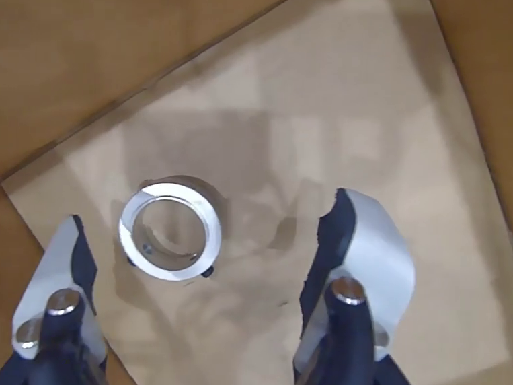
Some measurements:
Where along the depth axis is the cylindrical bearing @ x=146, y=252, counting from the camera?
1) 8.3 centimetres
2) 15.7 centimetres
2
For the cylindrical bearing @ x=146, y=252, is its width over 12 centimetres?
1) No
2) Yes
1
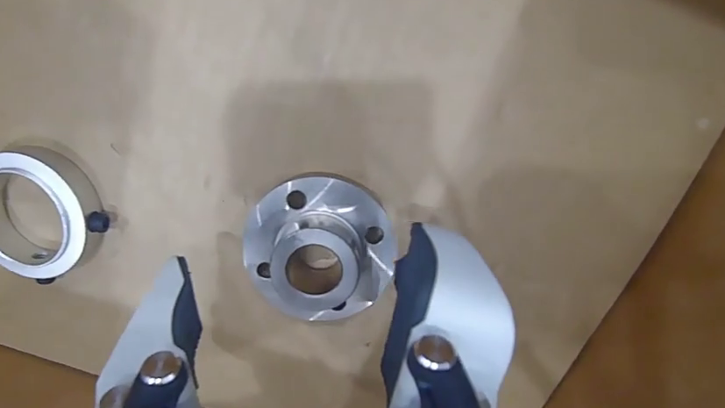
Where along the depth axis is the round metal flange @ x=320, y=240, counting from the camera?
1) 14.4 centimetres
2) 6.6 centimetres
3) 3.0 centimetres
1
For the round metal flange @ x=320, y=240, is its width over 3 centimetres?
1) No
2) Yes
2
